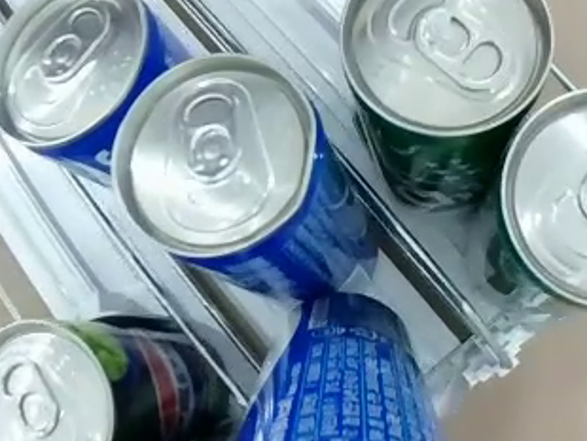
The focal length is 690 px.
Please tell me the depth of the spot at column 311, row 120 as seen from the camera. Around 6.1 in
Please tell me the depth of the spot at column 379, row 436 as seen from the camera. Around 4.3 in
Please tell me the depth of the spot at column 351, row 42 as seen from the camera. Around 6.4 in
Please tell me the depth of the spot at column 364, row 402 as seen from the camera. Around 4.9 in
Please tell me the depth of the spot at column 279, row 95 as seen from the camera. Around 6.2 in
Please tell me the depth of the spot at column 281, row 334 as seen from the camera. Around 11.4 in
